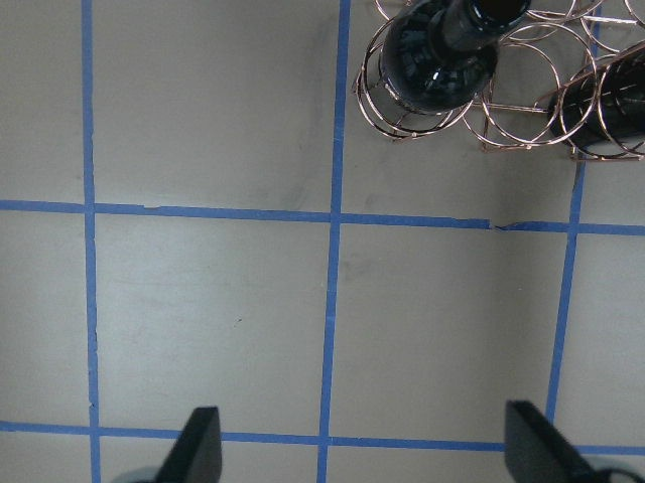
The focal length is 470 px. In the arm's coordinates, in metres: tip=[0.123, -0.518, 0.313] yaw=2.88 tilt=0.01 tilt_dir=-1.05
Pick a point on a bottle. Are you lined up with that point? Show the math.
Bottle: at (439, 45)
Going straight down, the gripper lands at: (340, 273)
Error right in the picture ~ 0.054 m
Error up in the picture ~ 0.158 m
Picture right, in the arm's axes = (cos(yaw), sin(yaw)) = (cos(2.88), sin(2.88)) = (-0.966, 0.259)
Picture up, in the arm's axes = (-sin(yaw), cos(yaw)) = (-0.259, -0.966)
Move = error right * picture right + error up * picture up = 0.054 * (-0.966, 0.259) + 0.158 * (-0.259, -0.966) = (-0.093, -0.139) m
Target = tip + move = (0.123, -0.518) + (-0.093, -0.139) = (0.030, -0.657) m
Length of the move = sqrt((-0.093)**2 + (-0.139)**2) = 0.167 m
Lined up (within 0.02 m)? 0.167 >= 0.02, so no
